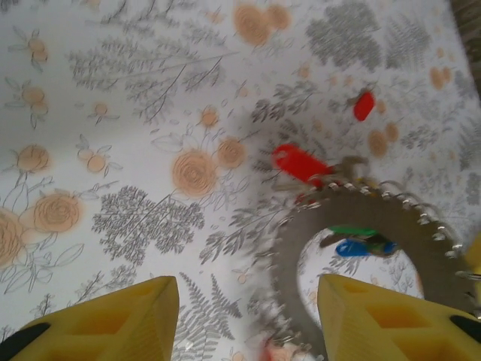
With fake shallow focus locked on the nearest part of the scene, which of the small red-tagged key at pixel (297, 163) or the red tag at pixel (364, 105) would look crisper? The small red-tagged key
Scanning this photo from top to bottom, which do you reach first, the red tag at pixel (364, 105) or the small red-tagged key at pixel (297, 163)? The red tag
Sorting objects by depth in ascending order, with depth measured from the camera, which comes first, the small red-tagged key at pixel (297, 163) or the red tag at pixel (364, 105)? The small red-tagged key
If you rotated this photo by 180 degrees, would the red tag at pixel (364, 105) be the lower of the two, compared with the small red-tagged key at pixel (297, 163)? Yes
